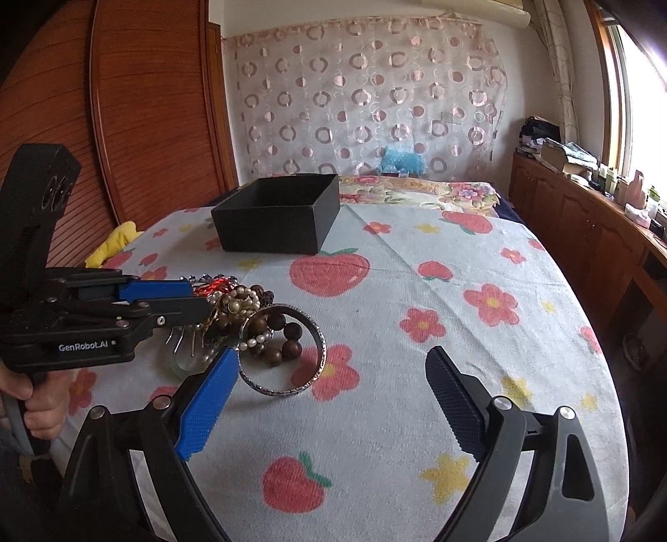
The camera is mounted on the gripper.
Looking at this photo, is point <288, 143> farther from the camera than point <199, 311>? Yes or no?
yes
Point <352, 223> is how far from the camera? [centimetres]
~33.1 centimetres
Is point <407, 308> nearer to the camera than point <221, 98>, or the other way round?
point <407, 308>
